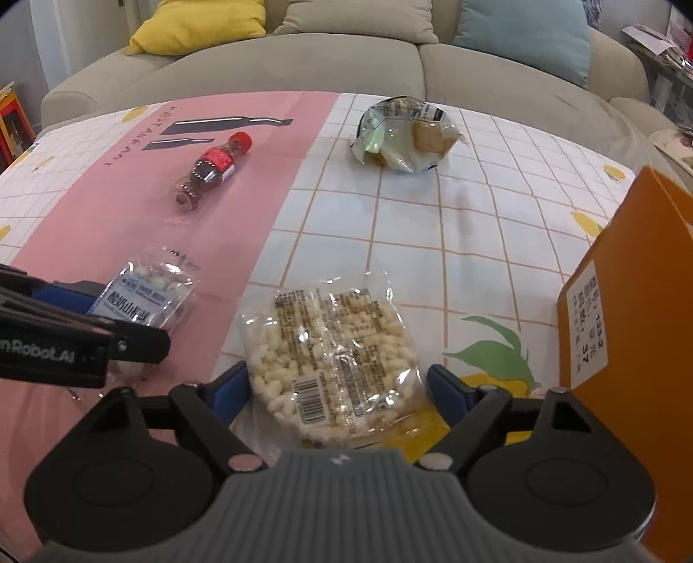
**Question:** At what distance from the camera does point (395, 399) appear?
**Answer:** The camera depth at point (395, 399) is 4.8 inches.

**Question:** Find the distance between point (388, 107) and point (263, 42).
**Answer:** The real-world distance between point (388, 107) and point (263, 42) is approximately 26.4 inches.

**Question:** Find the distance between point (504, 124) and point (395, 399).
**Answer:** The straight-line distance between point (504, 124) and point (395, 399) is 16.6 inches.

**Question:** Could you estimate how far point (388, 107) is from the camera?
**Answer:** From the viewpoint of this photo, point (388, 107) is 8.7 inches away.

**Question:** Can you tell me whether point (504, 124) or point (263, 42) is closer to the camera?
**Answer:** For point (504, 124) versus point (263, 42), closer to the camera is point (504, 124).

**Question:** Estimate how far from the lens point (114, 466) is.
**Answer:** In this image, the depth of point (114, 466) is roughly 1.8 inches.

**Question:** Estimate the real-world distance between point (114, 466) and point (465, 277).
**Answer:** The straight-line distance between point (114, 466) and point (465, 277) is 8.0 inches.

